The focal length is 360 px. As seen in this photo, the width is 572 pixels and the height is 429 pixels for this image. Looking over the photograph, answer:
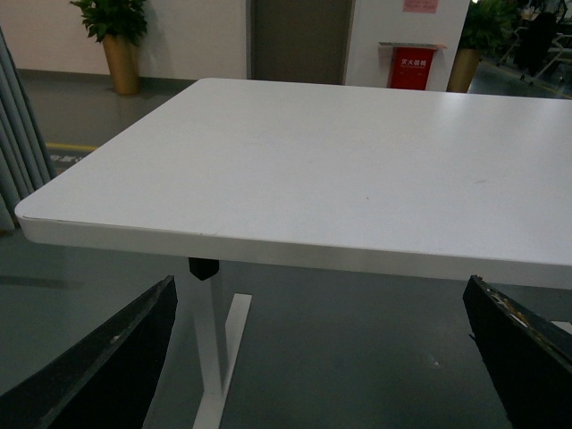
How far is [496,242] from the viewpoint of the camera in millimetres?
307

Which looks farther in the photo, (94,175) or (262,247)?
(94,175)

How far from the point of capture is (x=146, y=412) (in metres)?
0.087

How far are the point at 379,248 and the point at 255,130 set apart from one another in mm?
317

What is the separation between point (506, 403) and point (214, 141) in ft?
1.493

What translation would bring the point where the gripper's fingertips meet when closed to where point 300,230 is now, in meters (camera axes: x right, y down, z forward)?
(0.004, -0.012, 0.207)

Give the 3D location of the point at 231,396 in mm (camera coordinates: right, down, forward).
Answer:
(-144, 465, 934)

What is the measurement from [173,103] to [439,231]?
0.531m

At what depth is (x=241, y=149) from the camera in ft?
1.526

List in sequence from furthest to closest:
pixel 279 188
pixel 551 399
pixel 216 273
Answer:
pixel 216 273 > pixel 279 188 > pixel 551 399

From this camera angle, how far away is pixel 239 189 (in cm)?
36.8

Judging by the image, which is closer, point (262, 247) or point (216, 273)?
point (262, 247)

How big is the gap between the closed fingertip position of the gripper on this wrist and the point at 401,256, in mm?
209

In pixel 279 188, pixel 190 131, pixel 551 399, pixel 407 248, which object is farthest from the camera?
pixel 190 131

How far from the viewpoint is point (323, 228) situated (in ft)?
1.026

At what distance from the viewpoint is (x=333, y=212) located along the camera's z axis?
338 mm

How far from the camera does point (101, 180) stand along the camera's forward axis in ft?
1.233

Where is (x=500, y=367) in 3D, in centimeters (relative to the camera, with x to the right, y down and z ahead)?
(5.2, 3.6, 8.6)

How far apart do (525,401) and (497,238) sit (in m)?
0.271

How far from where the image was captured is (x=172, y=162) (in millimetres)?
422

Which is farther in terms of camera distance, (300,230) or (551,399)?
(300,230)

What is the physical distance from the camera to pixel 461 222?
1.095ft

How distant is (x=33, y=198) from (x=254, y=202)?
21.0cm

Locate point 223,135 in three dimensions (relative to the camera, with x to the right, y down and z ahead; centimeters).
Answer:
(-8.8, -12.1, 51.0)

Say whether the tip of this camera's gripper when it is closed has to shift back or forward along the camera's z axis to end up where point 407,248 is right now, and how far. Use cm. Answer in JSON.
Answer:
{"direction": "forward", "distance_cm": 19.2}

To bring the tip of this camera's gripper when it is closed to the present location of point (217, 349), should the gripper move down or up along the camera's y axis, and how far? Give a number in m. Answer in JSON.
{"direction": "down", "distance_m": 0.250}
